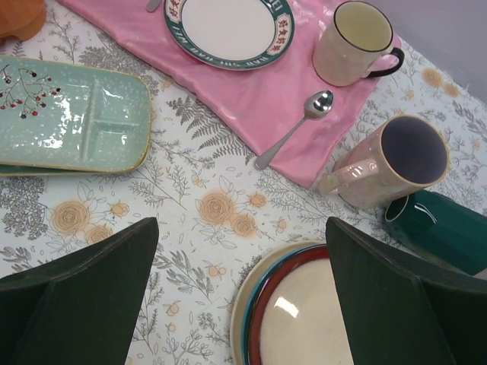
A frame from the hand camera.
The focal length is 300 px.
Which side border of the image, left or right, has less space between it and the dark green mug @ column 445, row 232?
Right.
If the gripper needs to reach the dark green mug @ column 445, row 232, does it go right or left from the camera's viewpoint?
Right.
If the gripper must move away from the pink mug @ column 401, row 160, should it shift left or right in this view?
Left.
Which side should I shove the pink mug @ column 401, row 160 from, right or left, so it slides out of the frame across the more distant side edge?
Right.
